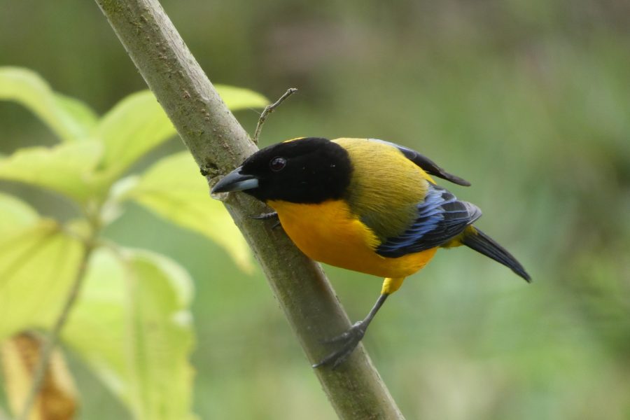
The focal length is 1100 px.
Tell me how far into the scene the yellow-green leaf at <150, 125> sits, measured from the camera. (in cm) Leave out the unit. 48.5
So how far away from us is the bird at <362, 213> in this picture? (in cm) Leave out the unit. 55.9
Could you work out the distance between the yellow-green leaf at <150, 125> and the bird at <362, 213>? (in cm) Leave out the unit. 12.8
